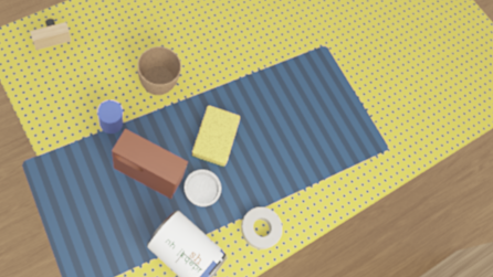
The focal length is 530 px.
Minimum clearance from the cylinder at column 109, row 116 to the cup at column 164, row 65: 0.058 meters
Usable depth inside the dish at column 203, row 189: 0.012 meters
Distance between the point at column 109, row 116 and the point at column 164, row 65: 0.157 meters
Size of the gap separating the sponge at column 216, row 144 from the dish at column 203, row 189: 0.020 meters
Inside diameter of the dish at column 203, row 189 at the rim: 0.055 meters
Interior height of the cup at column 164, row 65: 0.060 meters
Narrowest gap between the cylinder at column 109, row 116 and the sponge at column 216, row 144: 0.133 meters
